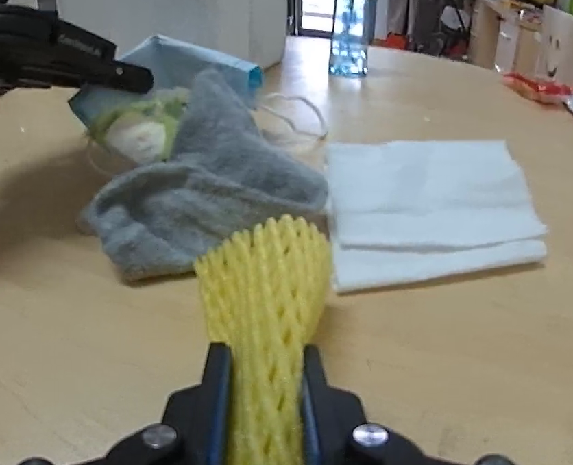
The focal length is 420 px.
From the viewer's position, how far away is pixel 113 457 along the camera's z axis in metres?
0.063

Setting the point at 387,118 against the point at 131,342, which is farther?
the point at 387,118

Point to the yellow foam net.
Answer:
(262,275)

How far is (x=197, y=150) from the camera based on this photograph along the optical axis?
0.602 ft

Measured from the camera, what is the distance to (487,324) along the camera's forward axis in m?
0.163

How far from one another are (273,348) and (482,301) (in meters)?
0.112

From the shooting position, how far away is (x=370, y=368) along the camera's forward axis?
14.7 centimetres

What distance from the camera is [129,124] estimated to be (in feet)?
0.633

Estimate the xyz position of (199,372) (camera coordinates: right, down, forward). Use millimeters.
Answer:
(-31, 50, 142)

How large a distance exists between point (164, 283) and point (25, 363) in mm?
70

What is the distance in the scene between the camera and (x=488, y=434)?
12.3 centimetres

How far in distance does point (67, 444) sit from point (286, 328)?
0.282ft

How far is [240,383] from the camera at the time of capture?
10.2 cm

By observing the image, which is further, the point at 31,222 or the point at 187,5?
the point at 187,5

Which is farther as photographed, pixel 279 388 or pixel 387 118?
pixel 387 118

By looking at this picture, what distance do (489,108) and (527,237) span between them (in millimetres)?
235

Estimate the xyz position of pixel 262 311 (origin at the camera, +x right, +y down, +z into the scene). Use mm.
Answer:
(-7, 22, 118)

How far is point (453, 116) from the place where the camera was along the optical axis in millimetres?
344
